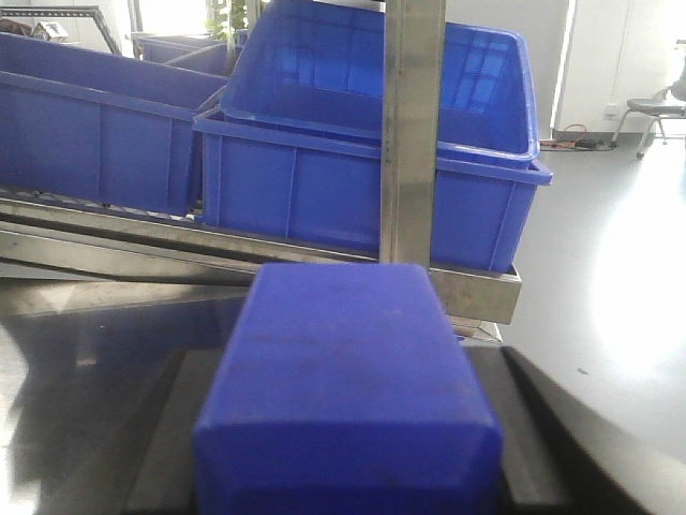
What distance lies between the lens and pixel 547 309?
2.20 m

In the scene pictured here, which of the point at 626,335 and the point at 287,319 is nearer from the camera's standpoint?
the point at 287,319

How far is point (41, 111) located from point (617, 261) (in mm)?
2598

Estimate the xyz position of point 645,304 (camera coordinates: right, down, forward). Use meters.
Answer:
(1.261, 0.269, 2.231)

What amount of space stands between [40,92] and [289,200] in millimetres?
376

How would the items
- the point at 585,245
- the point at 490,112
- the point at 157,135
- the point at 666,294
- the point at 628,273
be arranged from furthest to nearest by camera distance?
1. the point at 585,245
2. the point at 628,273
3. the point at 666,294
4. the point at 490,112
5. the point at 157,135

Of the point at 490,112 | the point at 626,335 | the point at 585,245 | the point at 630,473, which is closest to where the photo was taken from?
the point at 630,473

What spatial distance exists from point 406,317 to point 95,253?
0.70m

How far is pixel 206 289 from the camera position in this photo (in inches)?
27.13

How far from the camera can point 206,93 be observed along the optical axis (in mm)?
961

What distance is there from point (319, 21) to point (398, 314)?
88.5 centimetres

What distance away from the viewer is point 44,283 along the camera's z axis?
69.9cm

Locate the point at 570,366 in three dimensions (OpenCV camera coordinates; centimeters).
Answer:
(78.0, 43.4, 183.0)

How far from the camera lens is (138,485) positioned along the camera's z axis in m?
0.07

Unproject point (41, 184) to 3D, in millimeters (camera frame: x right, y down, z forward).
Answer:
(-444, -82, 788)

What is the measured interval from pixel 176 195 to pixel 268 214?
16.0cm

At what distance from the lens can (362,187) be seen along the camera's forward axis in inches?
28.00

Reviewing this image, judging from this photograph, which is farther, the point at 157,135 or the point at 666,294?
the point at 666,294

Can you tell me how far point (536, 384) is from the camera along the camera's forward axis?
0.09 m

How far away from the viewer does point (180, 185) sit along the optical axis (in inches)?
31.24

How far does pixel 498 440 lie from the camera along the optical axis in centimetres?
7.3

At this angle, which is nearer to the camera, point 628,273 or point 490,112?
point 490,112

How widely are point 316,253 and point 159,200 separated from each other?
0.26 m
